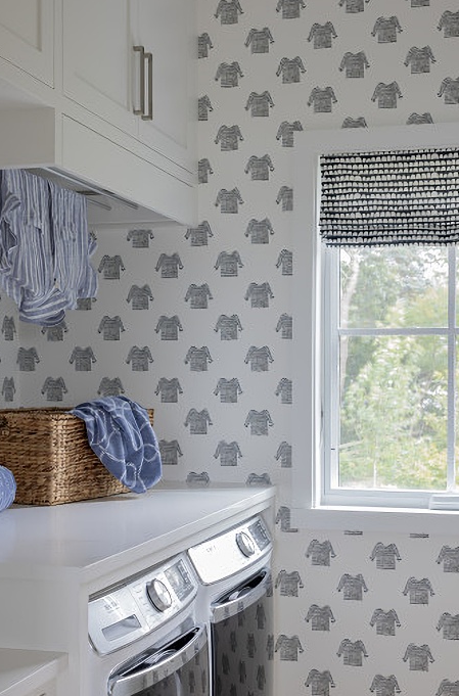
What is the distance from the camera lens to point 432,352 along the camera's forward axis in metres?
2.74

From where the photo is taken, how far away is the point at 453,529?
8.47ft

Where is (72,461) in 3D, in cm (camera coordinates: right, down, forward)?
(-37, 27, 229)

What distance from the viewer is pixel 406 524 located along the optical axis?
2614 millimetres

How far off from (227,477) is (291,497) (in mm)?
201

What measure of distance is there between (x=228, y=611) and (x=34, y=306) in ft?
2.79

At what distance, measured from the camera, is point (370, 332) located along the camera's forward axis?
9.12 ft

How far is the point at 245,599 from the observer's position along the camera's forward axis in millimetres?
2317

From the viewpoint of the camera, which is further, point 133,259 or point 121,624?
point 133,259

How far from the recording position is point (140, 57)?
93.6 inches

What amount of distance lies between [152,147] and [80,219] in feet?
0.85

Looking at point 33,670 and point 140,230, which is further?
point 140,230

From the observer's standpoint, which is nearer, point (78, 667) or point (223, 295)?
point (78, 667)

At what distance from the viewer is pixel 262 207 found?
2.80 m

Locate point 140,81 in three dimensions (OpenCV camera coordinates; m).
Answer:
(-0.21, -0.64, 2.37)

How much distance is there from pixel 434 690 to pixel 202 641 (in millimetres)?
925

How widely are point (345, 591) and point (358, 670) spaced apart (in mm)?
228

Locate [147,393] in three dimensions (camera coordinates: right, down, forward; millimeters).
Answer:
(-243, 137, 2868)

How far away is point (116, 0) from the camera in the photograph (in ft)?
7.46

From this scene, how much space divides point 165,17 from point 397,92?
2.18ft

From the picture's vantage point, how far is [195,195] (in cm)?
284
